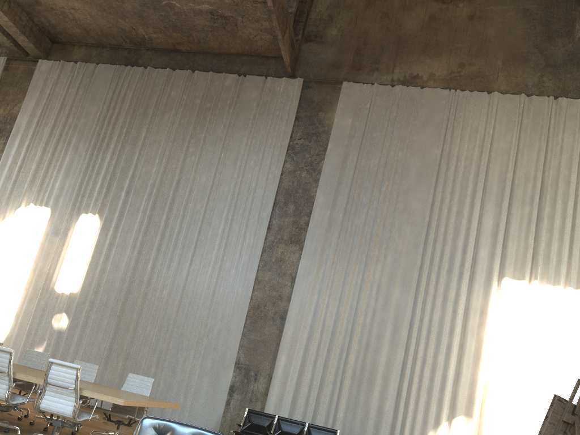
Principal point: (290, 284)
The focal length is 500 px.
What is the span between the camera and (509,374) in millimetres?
9537

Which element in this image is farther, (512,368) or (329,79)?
(329,79)

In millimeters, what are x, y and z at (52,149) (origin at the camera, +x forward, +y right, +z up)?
(12966, -6175, 3531)

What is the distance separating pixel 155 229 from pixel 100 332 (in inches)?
106

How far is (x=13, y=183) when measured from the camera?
42.4ft

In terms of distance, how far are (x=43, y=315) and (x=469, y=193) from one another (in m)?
10.1

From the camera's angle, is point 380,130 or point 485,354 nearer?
point 485,354

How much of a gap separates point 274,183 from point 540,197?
572cm

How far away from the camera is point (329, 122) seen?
11.9 metres

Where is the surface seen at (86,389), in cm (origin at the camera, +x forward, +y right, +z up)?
(581, -238, -123)

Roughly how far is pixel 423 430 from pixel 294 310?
3517 mm

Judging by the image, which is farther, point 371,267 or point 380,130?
point 380,130

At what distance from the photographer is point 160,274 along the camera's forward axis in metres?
11.5

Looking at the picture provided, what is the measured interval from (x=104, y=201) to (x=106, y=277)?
2.01m

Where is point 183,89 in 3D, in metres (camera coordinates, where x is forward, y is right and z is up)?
(12.72, -2.71, 4.98)

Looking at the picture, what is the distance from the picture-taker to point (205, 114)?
1240 centimetres

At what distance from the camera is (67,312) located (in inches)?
460

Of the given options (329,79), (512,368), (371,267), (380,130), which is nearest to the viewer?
(512,368)

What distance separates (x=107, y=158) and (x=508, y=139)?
954 centimetres

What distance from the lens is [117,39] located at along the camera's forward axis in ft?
43.9

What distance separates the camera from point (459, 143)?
1096 centimetres

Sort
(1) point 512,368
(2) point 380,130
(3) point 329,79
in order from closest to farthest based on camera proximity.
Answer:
1. (1) point 512,368
2. (2) point 380,130
3. (3) point 329,79

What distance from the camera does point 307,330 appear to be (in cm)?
1057
